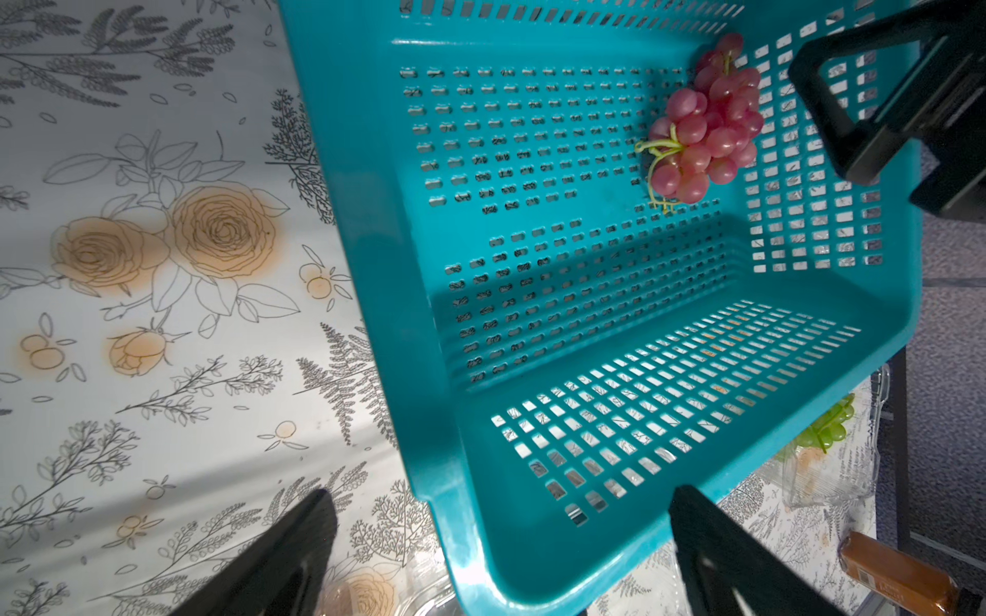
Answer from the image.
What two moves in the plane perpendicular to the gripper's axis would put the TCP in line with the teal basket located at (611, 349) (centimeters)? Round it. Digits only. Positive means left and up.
-8, -5
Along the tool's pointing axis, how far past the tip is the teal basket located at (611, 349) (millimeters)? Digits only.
143
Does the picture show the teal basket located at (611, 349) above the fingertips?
yes
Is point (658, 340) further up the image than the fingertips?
yes
